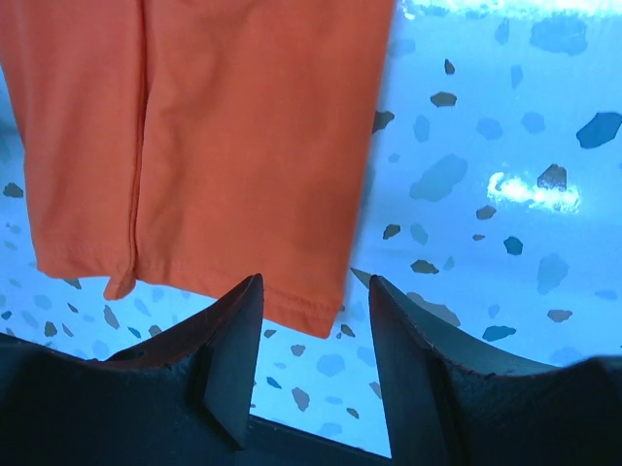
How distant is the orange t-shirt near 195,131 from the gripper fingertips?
0.102 meters.

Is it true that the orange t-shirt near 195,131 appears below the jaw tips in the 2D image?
No.

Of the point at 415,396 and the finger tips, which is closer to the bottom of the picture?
The point at 415,396.

